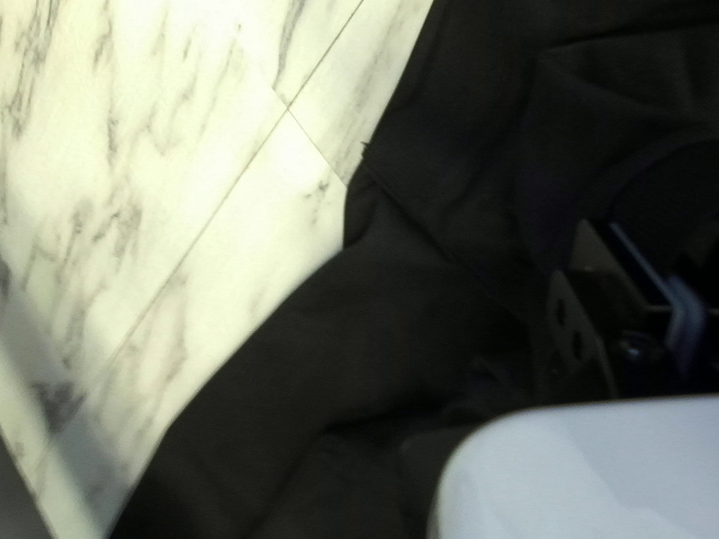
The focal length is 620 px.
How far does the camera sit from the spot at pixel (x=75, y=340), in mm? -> Around 477 mm.
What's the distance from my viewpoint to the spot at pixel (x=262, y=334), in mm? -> Around 337 mm.
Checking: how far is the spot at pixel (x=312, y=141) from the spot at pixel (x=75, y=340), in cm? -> Around 28.0 cm.
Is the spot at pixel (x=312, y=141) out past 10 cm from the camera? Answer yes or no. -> Yes.
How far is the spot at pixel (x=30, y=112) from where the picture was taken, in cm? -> Around 45.2 cm.
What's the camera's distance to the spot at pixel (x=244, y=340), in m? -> Around 0.364 m.
